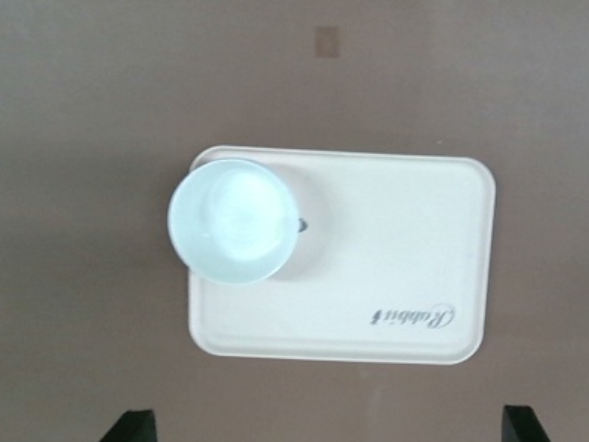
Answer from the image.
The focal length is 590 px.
Input: Can I get the width of the light blue cup at column 235, row 222? Tell me briefly.
Output: About 121 millimeters.
Input: Can you tell how far the light blue cup at column 235, row 222 is from the camera? Tell me briefly.
Output: Depth: 580 millimeters.
